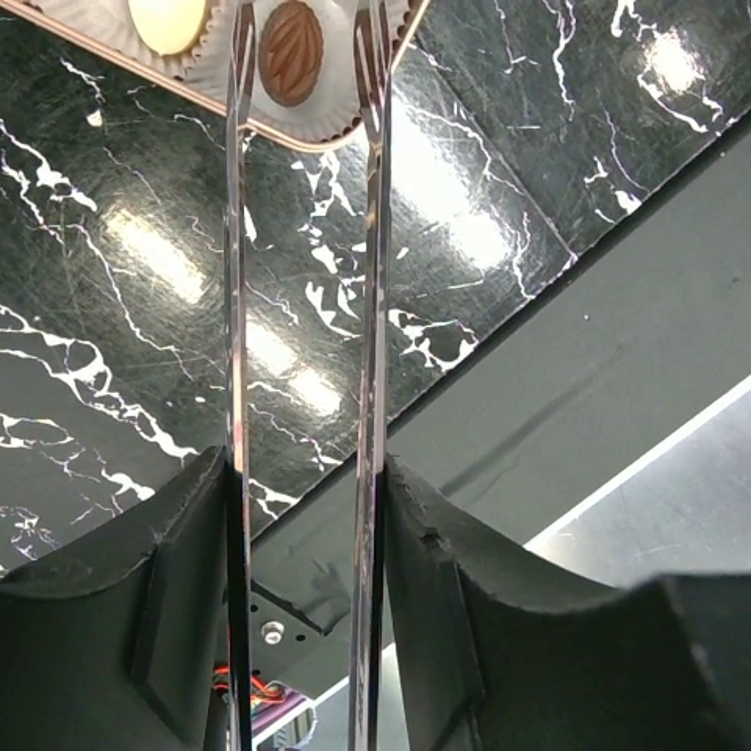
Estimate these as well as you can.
Q: Tell me how much farther the gripper must advance to line up with the chocolate seen at (290, 53).
A: 45 centimeters
B: 27 centimeters
C: 16 centimeters
D: 9 centimeters
A: C
Q: Does the extended centerline of the gripper come within 1 centimeter of the chocolate seen at (290, 53)?
A: Yes
B: No
A: B
